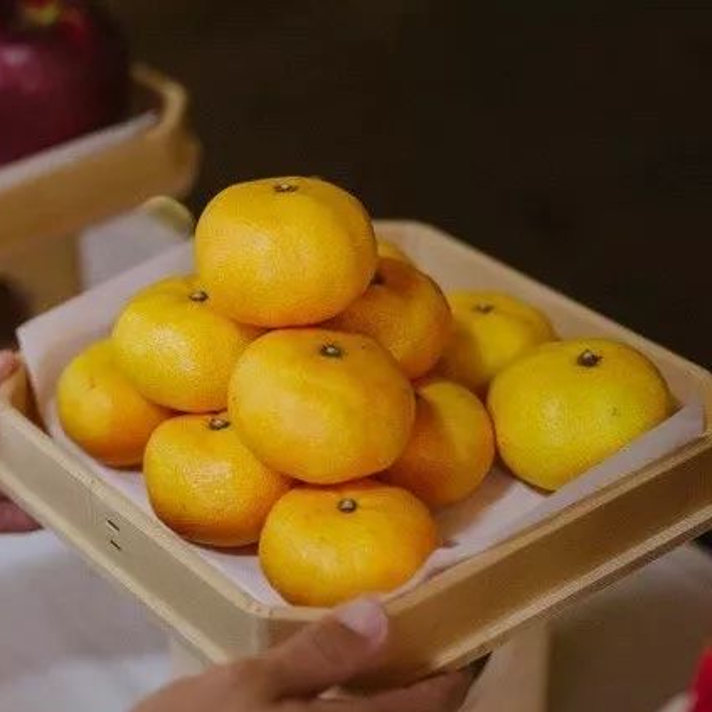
1. Can you tell whether the orange fruit at (574, 408) is broader than 10 cm? Answer yes or no.
No.
2. what is distance of the orange fruit at (574, 408) to the camera
Approx. 85.6 cm.
3. Compute the real length of the stack of oranges.
Approx. 21.5 cm.
